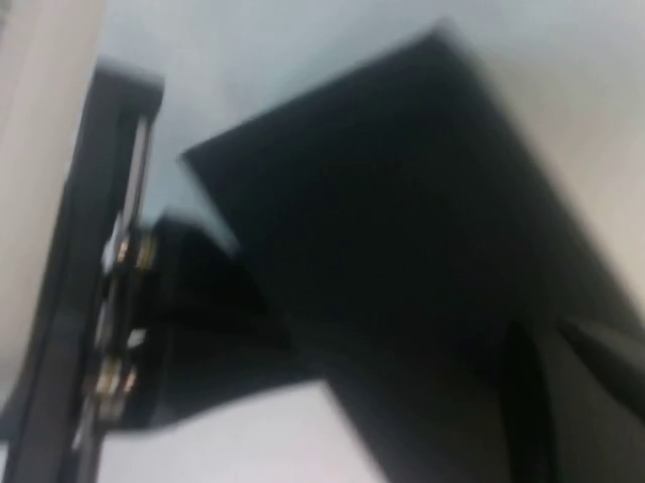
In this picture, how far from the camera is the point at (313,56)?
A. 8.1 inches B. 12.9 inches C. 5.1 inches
A. 8.1 inches
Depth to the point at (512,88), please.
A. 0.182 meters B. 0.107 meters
A. 0.182 meters
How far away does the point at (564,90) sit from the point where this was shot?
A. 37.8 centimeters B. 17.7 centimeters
B. 17.7 centimeters
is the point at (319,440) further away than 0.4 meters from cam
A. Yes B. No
B. No
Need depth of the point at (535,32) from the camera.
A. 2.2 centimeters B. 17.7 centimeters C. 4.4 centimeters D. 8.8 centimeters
B. 17.7 centimeters
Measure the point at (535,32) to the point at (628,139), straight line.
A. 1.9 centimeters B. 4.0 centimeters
B. 4.0 centimeters
